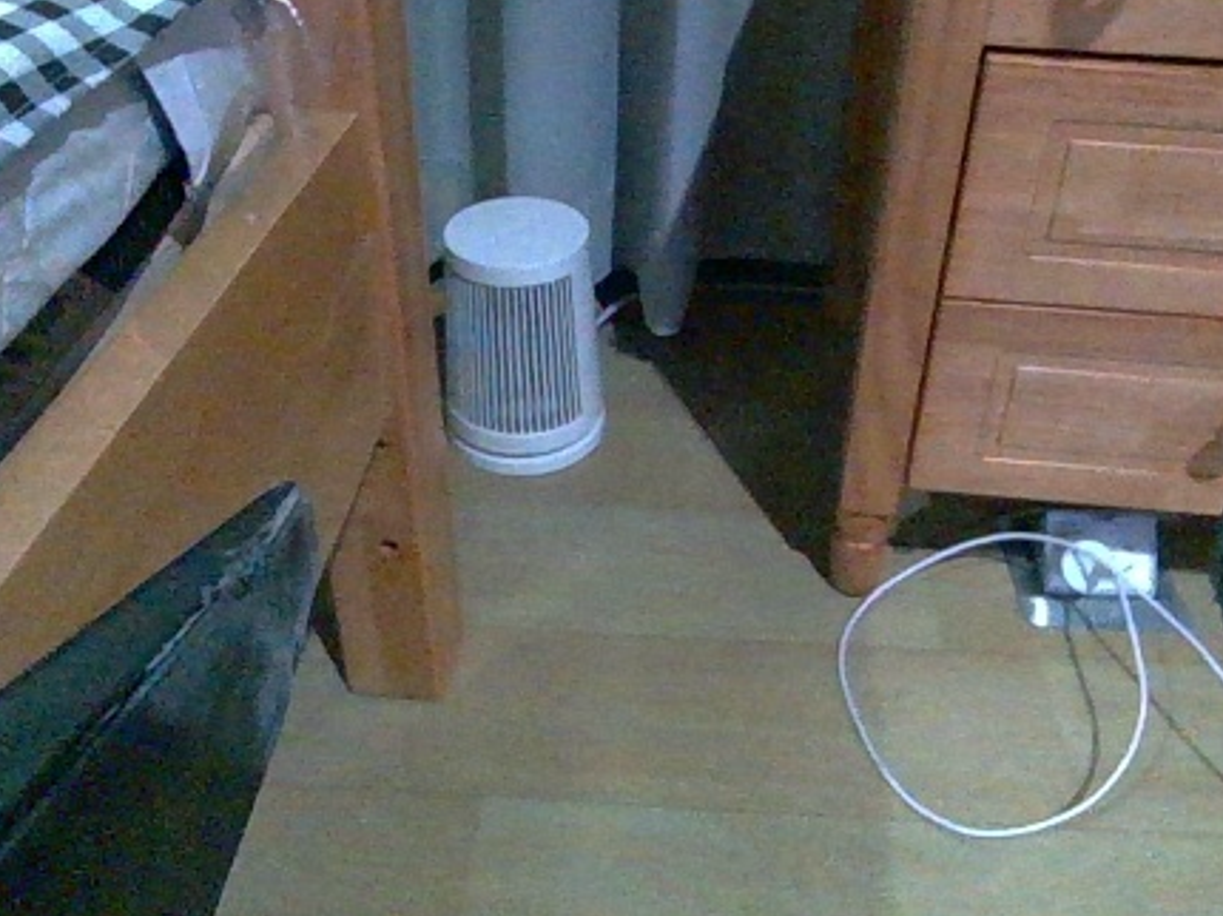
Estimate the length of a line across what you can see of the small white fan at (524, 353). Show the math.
Actual size ≈ 22.0 cm
Endpoints: (521, 197), (527, 473)
Apparent size = √((527 - 521)² + (473 - 197)²) = 276 px
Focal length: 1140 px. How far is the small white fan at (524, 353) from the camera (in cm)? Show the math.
Depth = focal length · actual size / apparent size = 1140 · 22.0 / 276 = 90.9 cm
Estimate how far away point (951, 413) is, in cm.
69.6
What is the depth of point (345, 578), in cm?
65.4
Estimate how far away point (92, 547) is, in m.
0.289
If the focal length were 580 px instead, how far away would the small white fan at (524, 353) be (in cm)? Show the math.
Depth = focal length · actual size / apparent size = 580 · 22.0 / 276 = 46.2 cm
